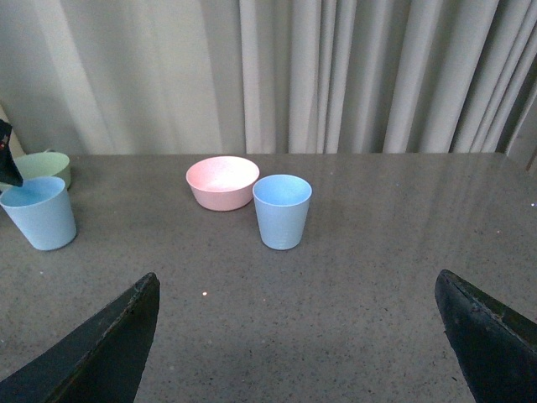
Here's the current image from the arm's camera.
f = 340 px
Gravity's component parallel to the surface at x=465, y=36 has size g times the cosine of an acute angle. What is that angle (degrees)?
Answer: 6°.
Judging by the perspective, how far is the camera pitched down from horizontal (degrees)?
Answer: 33°.
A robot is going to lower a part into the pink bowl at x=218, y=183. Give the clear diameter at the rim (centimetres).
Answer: 11 cm.
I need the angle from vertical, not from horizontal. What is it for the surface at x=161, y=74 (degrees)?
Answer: 6°.
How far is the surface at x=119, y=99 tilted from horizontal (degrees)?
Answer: 84°.
